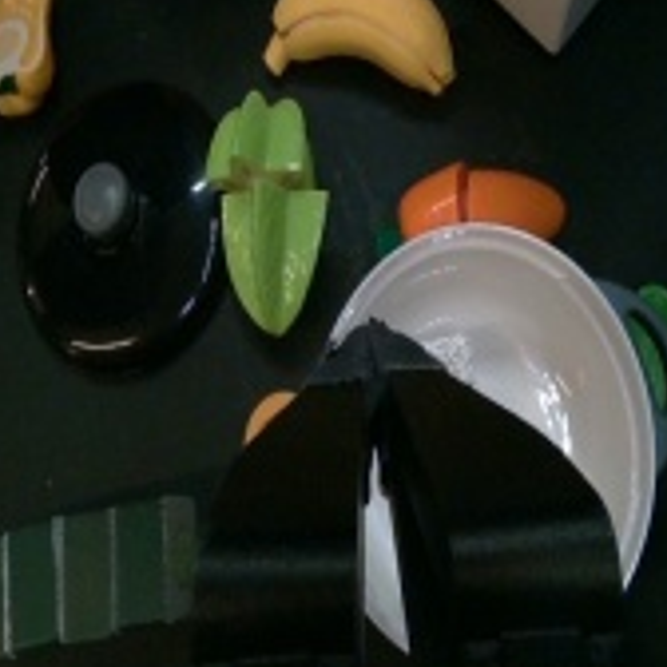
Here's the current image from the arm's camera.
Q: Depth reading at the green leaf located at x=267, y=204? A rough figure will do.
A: 26 centimetres
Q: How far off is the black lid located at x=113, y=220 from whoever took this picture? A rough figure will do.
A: 28 centimetres
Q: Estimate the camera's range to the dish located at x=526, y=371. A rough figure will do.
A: 25 centimetres
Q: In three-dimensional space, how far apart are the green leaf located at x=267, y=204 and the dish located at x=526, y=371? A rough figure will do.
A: 12 centimetres
